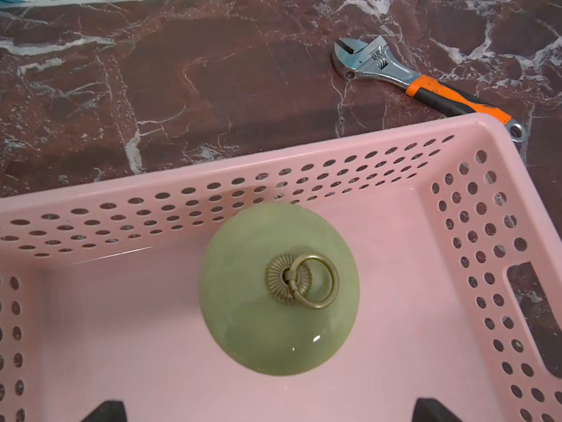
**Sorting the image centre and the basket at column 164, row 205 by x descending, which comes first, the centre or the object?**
the centre

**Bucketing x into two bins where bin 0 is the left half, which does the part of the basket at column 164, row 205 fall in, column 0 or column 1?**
column 0

